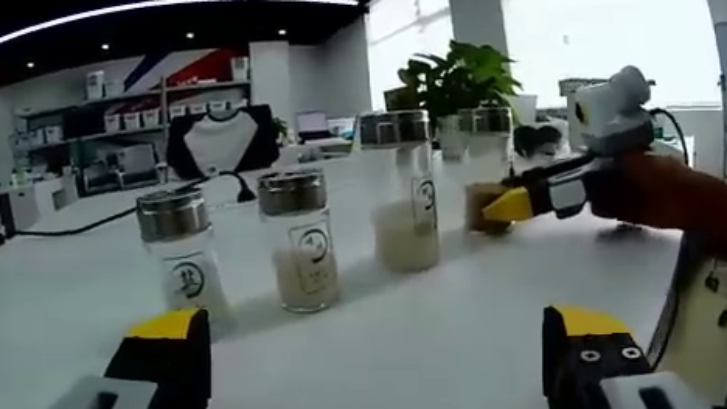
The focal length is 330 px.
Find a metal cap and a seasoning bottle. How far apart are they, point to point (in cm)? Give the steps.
Metal cap: pixel (170, 216), depth ≈ 14.9 cm
Seasoning bottle: pixel (294, 209), depth ≈ 19.1 cm
Offset in the image plane ≈ 6.2 cm
Depth offset = 19.1 − 14.9 = 4.2 cm
Distance = √(offset in the image plane² + depth offset²) = √(6.2² + 4.2²) = 7.5 cm
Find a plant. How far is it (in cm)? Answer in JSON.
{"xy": [469, 78], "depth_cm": 89.8}
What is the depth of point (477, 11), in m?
2.667
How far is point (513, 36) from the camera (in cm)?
245.5
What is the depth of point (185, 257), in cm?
15.1
